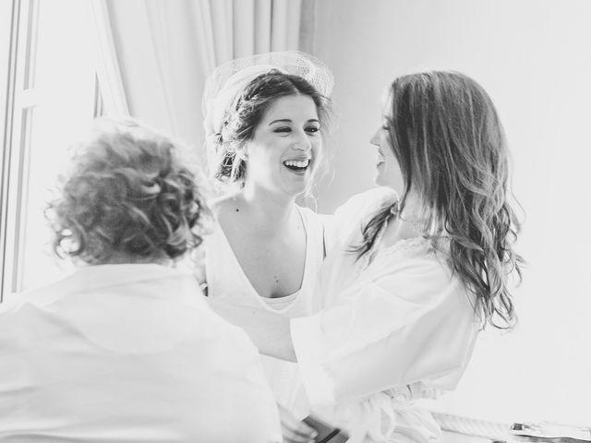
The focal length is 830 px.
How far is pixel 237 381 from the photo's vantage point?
1.04 m

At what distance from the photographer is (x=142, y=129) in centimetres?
111

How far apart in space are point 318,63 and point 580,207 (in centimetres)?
86

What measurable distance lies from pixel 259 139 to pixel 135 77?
0.63 meters

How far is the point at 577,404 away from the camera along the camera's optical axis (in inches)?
87.4

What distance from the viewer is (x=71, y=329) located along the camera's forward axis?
980 mm

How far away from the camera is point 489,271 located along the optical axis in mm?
1523

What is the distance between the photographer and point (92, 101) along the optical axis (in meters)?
2.51

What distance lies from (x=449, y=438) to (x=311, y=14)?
1.58 metres

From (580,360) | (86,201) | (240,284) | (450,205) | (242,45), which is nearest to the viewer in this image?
(86,201)

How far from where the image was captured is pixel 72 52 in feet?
8.22

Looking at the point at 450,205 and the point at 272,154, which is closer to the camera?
the point at 450,205

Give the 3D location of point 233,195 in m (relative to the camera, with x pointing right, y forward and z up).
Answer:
(-0.15, 2.01, 0.06)

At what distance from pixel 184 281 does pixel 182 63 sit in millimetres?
1600

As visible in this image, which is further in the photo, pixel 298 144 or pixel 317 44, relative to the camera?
pixel 317 44

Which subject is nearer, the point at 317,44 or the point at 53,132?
the point at 53,132

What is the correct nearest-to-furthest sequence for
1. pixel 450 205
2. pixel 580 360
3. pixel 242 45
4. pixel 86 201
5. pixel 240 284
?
pixel 86 201 < pixel 450 205 < pixel 240 284 < pixel 580 360 < pixel 242 45

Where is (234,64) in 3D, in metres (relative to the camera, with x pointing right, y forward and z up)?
(-0.17, 2.29, 0.44)

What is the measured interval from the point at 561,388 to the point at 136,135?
1.61 meters

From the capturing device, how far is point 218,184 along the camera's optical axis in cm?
208

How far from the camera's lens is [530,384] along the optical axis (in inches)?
92.3

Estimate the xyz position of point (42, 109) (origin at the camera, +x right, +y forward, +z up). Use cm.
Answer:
(-76, 247, 34)

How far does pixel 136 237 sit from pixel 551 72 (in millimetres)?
1649
